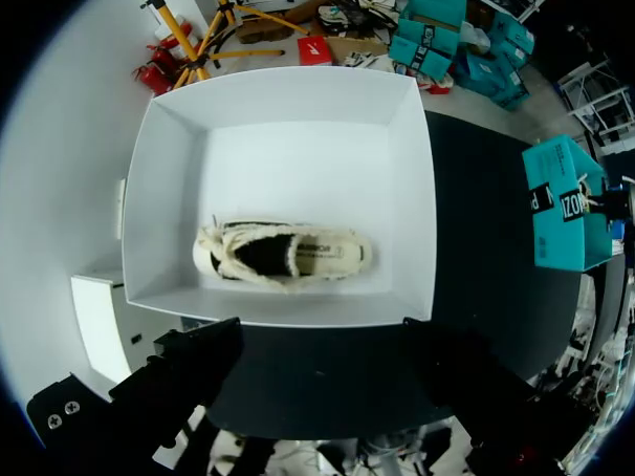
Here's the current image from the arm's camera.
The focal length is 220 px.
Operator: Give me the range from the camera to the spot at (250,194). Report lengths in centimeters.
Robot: approx. 34.5 cm
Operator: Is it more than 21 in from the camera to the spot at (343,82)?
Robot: no
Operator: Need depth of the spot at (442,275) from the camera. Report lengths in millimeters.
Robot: approx. 341 mm
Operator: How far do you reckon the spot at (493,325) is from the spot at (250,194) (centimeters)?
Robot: approx. 54.7 cm
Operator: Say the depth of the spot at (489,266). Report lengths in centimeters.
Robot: approx. 34.0 cm
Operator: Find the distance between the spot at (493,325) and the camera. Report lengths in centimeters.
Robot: approx. 33.5 cm
